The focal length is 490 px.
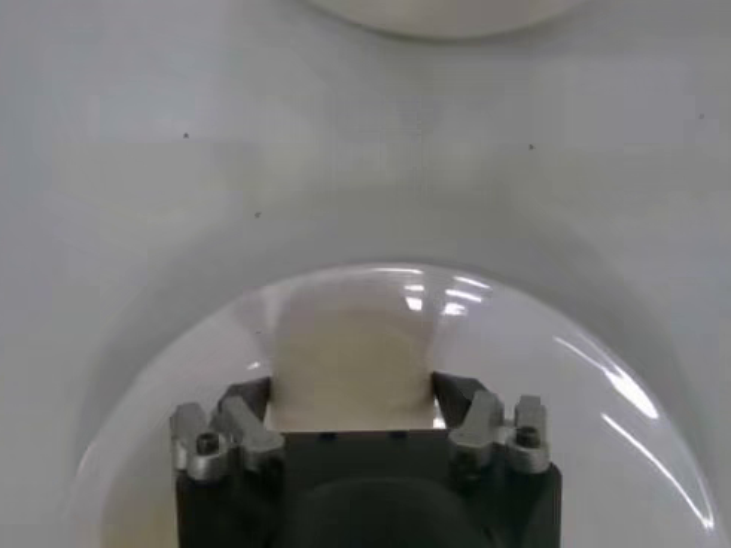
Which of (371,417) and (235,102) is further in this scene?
(235,102)

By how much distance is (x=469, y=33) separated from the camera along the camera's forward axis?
0.27 m

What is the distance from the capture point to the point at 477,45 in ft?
0.91

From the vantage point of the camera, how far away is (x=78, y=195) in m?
0.26

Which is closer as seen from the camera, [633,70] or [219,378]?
[219,378]

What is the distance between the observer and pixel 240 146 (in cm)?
26.5

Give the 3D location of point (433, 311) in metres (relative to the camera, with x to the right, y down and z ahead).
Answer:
(0.033, 0.018, 0.239)

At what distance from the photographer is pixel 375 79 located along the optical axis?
10.71 inches

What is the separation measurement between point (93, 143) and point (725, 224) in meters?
0.35

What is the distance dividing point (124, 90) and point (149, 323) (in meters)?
0.13

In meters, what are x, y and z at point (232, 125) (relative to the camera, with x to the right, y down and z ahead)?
(-0.073, -0.081, 0.266)

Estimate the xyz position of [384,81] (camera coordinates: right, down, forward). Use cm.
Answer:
(1.0, -10.6, 27.2)

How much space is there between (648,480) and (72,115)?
1.148 feet

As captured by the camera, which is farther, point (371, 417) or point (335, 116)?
point (335, 116)

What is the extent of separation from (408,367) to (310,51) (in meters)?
0.18

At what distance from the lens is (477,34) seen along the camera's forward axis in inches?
10.81

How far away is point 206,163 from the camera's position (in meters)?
0.26

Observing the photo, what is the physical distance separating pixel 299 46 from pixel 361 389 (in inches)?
7.42

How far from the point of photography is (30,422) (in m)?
0.25

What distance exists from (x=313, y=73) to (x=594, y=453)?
0.24 metres

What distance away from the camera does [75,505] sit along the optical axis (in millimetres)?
220
